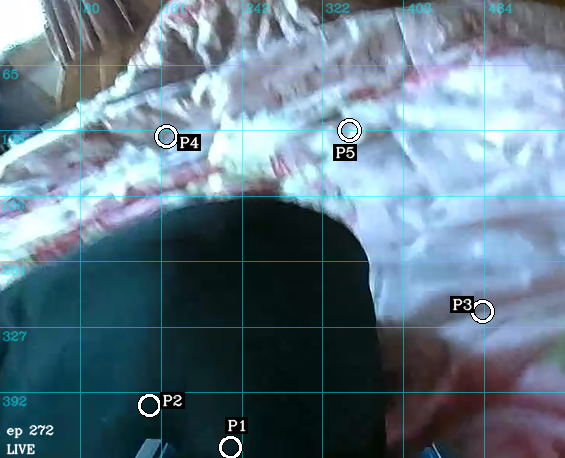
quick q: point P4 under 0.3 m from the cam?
no
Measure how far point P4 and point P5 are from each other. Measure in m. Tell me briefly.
Straight-line distance, point P4 to point P5: 0.360 m.
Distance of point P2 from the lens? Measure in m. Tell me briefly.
Point P2 lies at roughly 0.133 m from the camera.
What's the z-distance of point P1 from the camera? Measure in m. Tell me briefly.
Point P1 appears at a camera distance of 0.114 m.
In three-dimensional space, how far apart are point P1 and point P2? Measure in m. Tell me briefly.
The real-world distance between point P1 and point P2 is approximately 0.033 m.
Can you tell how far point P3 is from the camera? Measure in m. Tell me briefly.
The distance from the camera to point P3 is 0.183 m.
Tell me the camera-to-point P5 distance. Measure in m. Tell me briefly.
The depth of point P5 is 0.401 m.
